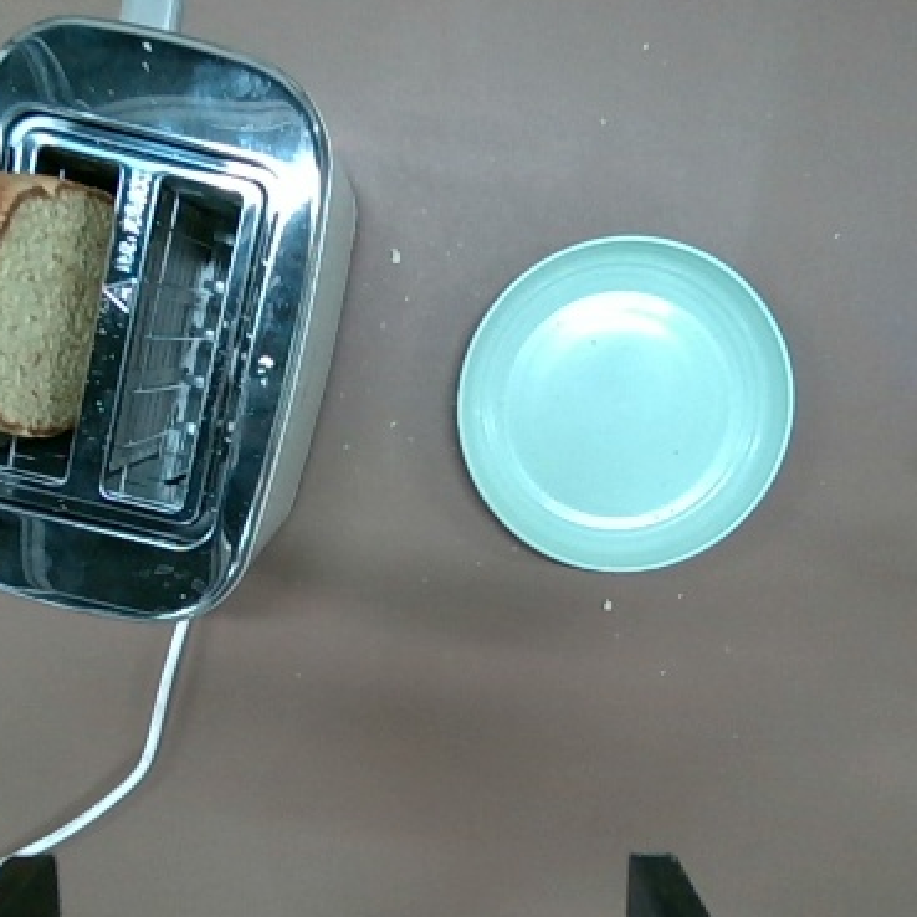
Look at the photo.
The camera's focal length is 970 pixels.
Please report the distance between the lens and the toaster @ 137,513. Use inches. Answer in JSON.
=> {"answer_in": 16.5}
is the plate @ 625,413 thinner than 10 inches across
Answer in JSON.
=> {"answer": true}
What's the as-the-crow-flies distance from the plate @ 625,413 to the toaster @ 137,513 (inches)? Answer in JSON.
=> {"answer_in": 12.1}
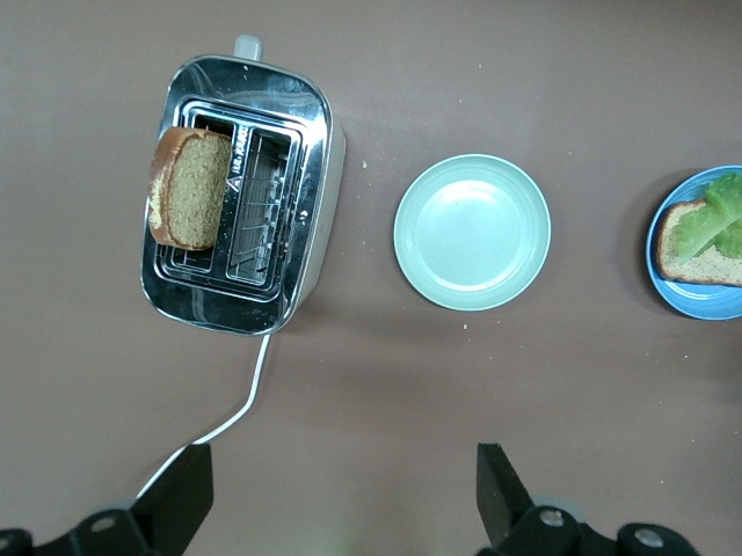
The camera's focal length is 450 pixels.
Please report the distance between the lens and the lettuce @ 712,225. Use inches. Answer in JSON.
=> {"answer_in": 22.1}
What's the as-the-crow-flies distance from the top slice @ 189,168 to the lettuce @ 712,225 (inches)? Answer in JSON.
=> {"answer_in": 24.0}
